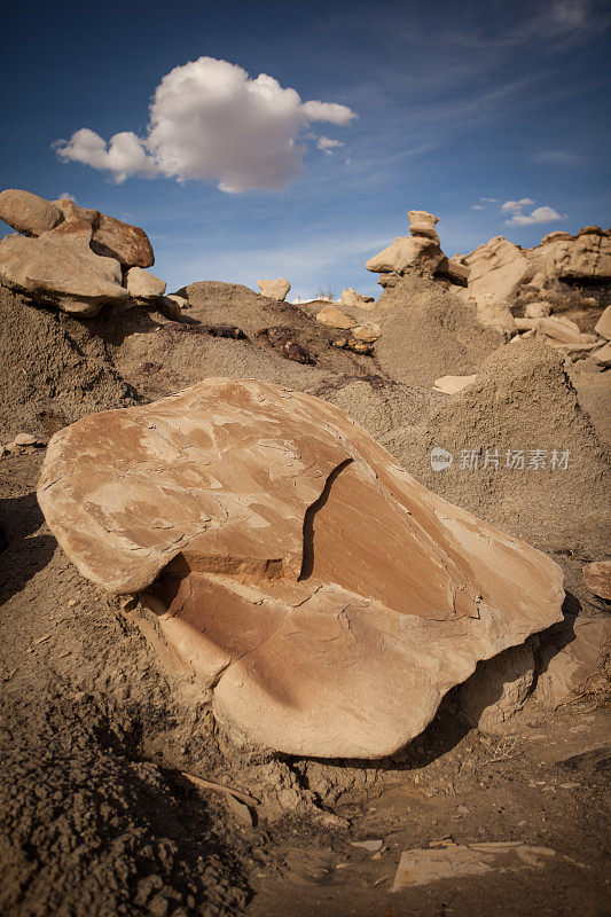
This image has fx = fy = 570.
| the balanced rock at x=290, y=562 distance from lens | 1884 mm |
